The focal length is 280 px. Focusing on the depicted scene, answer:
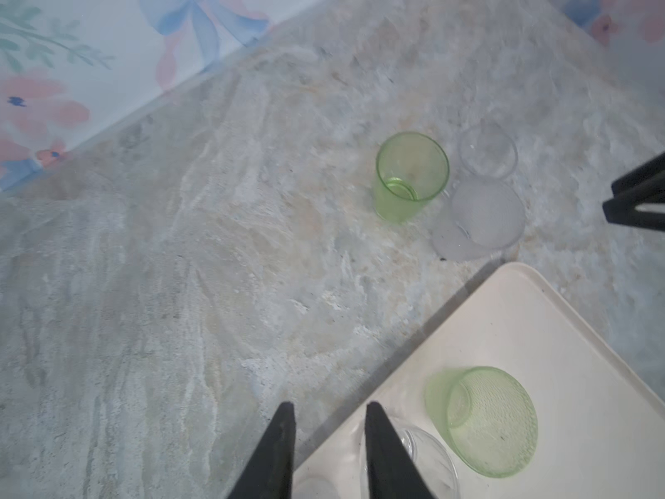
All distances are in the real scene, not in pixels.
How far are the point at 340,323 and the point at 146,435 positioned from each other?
22.4 centimetres

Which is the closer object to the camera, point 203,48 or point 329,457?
point 329,457

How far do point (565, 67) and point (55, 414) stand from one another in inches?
30.52

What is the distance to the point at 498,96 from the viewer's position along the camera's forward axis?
0.41 m

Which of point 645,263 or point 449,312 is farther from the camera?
point 645,263

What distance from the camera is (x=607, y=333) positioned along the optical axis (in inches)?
12.60

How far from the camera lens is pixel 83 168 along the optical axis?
0.36 metres

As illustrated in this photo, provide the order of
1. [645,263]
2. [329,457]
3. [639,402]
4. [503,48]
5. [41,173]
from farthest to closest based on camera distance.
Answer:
[503,48], [41,173], [645,263], [639,402], [329,457]

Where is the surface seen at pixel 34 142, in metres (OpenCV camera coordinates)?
(-0.377, -0.127, 0.357)

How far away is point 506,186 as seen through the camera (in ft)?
0.93

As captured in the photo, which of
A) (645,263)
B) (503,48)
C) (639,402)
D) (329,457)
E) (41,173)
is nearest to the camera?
(329,457)

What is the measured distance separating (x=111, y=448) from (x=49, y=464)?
0.06 m

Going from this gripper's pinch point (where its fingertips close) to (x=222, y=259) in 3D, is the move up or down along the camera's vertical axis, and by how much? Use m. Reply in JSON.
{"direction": "up", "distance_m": 0.041}

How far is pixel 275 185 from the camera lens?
1.196ft

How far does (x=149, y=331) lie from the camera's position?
0.31m

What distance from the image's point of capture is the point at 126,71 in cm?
37.1

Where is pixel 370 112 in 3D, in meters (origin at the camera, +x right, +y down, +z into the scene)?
(0.053, -0.181, 0.399)

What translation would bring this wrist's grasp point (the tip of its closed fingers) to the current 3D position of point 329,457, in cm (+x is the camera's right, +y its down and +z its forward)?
(-0.2, 14.2, 18.3)

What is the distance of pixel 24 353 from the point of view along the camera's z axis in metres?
0.30

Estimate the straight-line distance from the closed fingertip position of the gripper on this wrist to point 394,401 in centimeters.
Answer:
23.1

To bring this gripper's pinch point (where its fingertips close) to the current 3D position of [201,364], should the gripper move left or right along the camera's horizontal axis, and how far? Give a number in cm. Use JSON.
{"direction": "left", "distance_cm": 14.2}

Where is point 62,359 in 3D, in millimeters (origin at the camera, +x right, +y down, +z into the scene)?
(-292, 111, 301)

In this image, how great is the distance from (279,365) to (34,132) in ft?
1.33

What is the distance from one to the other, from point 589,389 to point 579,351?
3.7 cm

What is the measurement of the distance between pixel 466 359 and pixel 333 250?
187 millimetres

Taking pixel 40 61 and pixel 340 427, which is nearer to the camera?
pixel 340 427

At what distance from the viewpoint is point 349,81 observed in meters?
0.41
